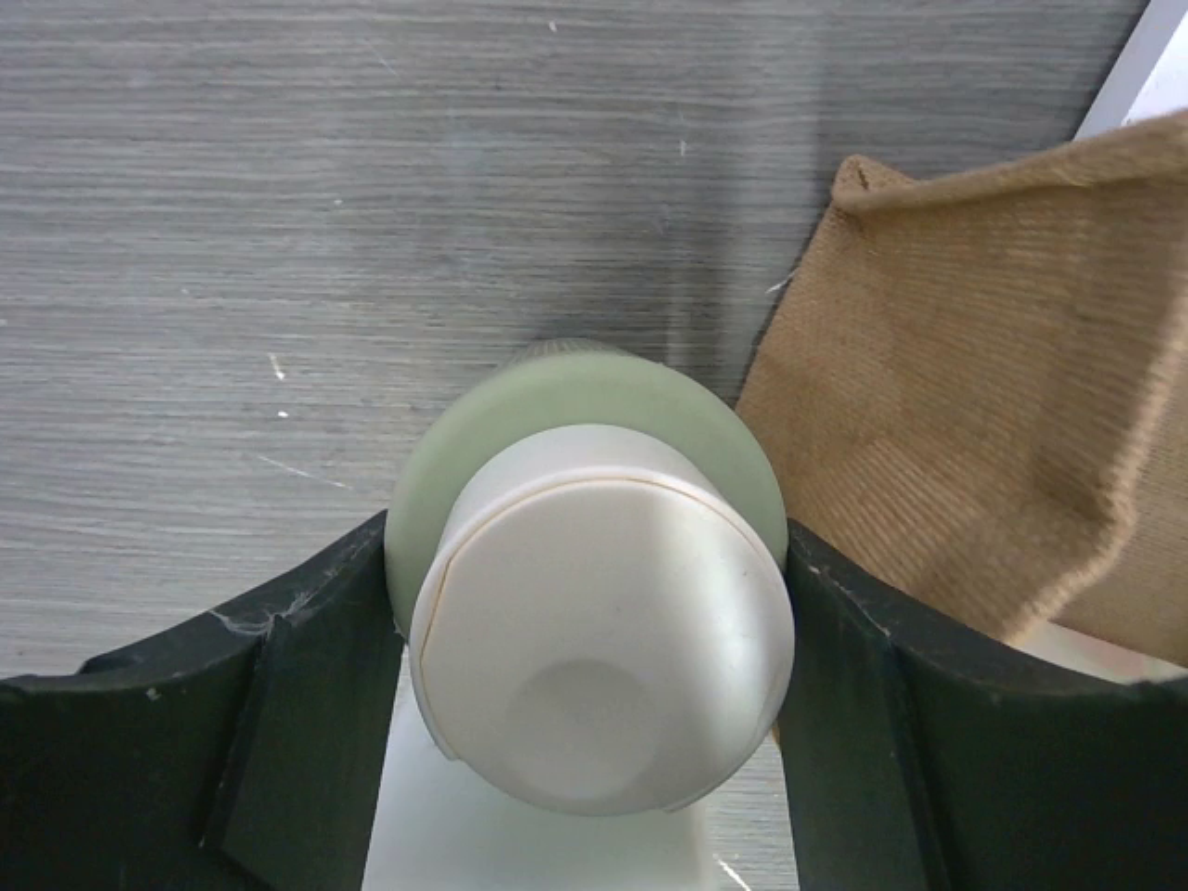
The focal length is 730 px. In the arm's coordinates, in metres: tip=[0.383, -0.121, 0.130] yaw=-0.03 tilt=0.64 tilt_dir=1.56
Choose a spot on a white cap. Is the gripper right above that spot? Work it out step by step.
White cap: pixel (591, 622)
Going straight down, the gripper lands at: (583, 531)
Gap right in the picture ≈ 0.003 m
Gap up in the picture ≈ 0.006 m (measured parallel to the ground, though from here the point appears below the landing spot)
Picture right, in the arm's axes = (cos(yaw), sin(yaw)) = (cos(-0.03), sin(-0.03)) = (1.000, -0.030)
Picture up, in the arm's axes = (-sin(yaw), cos(yaw)) = (0.030, 1.000)
Move = gap right × picture right + gap up × picture up = 0.003 × (1.000, -0.030) + 0.006 × (0.030, 1.000) = (0.003, 0.006) m
New position = tip + move = (0.383, -0.121) + (0.003, 0.006) = (0.386, -0.115) m
Length of the move = √(0.003² + 0.006²) = 0.007 m
Lined up (within 0.02 m)? 0.007 < 0.02, so yes
